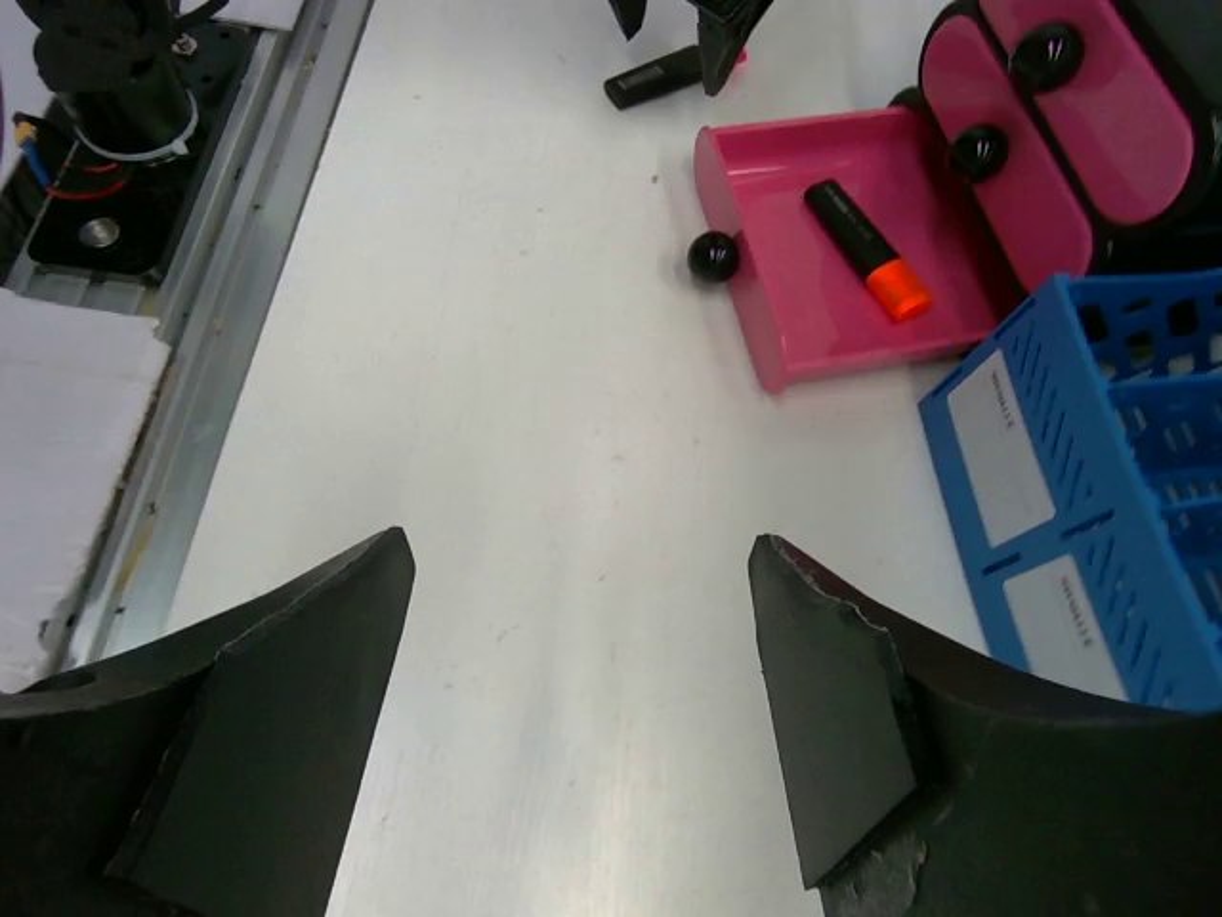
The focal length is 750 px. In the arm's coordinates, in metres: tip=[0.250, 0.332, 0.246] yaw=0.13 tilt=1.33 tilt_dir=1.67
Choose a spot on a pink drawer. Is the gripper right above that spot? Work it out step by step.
Pink drawer: at (1121, 128)
Going straight down, the gripper lands at: (526, 706)
Error right in the image ~ 0.238 m
Error up in the image ~ 0.226 m
Image right, in the arm's axes = (cos(yaw), sin(yaw)) = (cos(0.13), sin(0.13)) = (0.992, 0.130)
Image up, in the arm's axes = (-sin(yaw), cos(yaw)) = (-0.130, 0.992)
Move = error right * image right + error up * image up = 0.238 * (0.992, 0.130) + 0.226 * (-0.130, 0.992) = (0.207, 0.255) m
New position = tip + move = (0.250, 0.332) + (0.207, 0.255) = (0.457, 0.587) m
Length of the move = sqrt(0.207**2 + 0.255**2) = 0.328 m
Lined up (within 0.02 m)? 0.328 >= 0.02, so no
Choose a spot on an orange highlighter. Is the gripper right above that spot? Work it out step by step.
Orange highlighter: at (898, 287)
Going straight down, the gripper lands at: (526, 706)
Error right in the image ~ 0.201 m
Error up in the image ~ 0.235 m
Image right, in the arm's axes = (cos(yaw), sin(yaw)) = (cos(0.13), sin(0.13)) = (0.992, 0.130)
Image up, in the arm's axes = (-sin(yaw), cos(yaw)) = (-0.130, 0.992)
Move = error right * image right + error up * image up = 0.201 * (0.992, 0.130) + 0.235 * (-0.130, 0.992) = (0.169, 0.259) m
New position = tip + move = (0.250, 0.332) + (0.169, 0.259) = (0.419, 0.591) m
Length of the move = sqrt(0.169**2 + 0.259**2) = 0.309 m
Lined up (within 0.02 m)? 0.309 >= 0.02, so no
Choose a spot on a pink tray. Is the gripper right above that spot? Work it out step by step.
Pink tray: at (812, 319)
Going straight down, the gripper lands at: (526, 706)
Error right in the image ~ 0.155 m
Error up in the image ~ 0.221 m
Image right, in the arm's axes = (cos(yaw), sin(yaw)) = (cos(0.13), sin(0.13)) = (0.992, 0.130)
Image up, in the arm's axes = (-sin(yaw), cos(yaw)) = (-0.130, 0.992)
Move = error right * image right + error up * image up = 0.155 * (0.992, 0.130) + 0.221 * (-0.130, 0.992) = (0.125, 0.239) m
New position = tip + move = (0.250, 0.332) + (0.125, 0.239) = (0.375, 0.571) m
Length of the move = sqrt(0.125**2 + 0.239**2) = 0.270 m
Lined up (within 0.02 m)? 0.270 >= 0.02, so no
